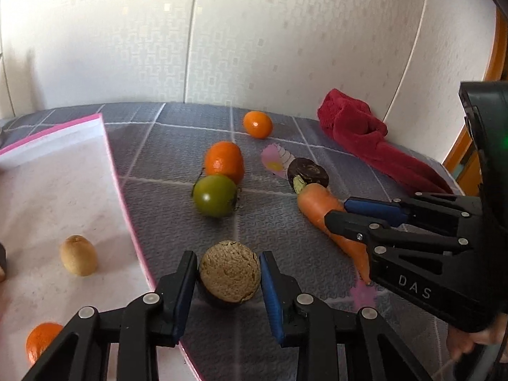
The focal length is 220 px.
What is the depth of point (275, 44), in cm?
26.1
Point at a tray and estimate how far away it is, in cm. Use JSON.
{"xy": [51, 186], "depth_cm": 16.7}
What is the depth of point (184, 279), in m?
0.093
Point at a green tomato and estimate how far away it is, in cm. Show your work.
Position in the image: (215, 191)
Edge pixels: (192, 196), (236, 196)
Apparent span = 236 - 192 = 44 px
Actual span: about 3.3 cm
Depth = focal length * actual span / apparent span = 220 * 3.3 / 44 = 16.5 cm
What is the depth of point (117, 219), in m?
0.158
